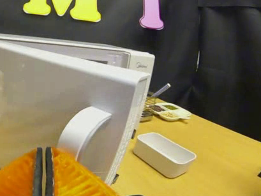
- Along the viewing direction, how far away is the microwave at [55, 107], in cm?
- Its depth is about 16.9 cm.
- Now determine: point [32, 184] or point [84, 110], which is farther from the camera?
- My answer is point [84, 110].
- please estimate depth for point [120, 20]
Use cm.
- Somewhere near 86.8 cm.
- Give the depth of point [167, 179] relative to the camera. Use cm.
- About 38.6 cm from the camera.
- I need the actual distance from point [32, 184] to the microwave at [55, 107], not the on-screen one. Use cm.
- That's roughly 9.0 cm.
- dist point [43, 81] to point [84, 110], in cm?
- Around 5.5 cm, point to point.
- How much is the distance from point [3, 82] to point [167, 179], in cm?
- Just about 36.1 cm.
